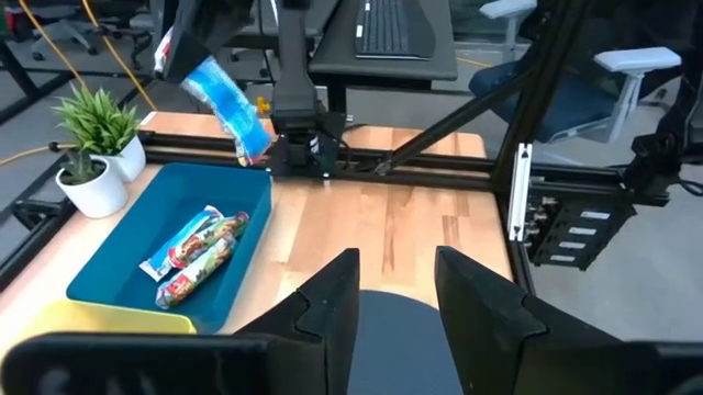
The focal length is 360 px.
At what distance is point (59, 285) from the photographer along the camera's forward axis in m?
0.504

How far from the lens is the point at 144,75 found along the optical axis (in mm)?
2816

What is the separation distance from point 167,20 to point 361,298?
38.3cm

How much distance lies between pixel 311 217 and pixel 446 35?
69.6 centimetres

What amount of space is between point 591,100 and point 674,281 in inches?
33.26

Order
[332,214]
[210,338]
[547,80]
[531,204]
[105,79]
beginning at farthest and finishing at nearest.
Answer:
[105,79], [531,204], [332,214], [547,80], [210,338]

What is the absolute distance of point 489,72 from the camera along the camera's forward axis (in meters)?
1.630

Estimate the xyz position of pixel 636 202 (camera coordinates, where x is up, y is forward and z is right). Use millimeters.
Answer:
(-2, 616, 494)

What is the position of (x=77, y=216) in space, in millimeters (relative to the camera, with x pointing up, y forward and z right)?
(-26, 597, -470)

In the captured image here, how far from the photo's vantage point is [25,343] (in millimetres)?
36

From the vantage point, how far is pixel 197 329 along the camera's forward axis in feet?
1.348

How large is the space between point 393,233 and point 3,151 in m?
2.658

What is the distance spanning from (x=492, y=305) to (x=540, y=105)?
0.526 metres

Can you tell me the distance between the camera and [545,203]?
2.164ft

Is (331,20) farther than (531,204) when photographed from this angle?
Yes

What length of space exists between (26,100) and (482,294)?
11.333 ft

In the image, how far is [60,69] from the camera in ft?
9.687

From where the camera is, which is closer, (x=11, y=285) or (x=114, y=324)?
(x=114, y=324)

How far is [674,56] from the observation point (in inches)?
48.38

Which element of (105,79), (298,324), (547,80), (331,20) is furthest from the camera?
(105,79)

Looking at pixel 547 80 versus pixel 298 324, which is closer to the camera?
pixel 298 324

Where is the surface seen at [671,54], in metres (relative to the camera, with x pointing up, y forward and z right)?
(0.517, 1.238, 1.114)

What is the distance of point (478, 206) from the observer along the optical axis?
62.0 cm
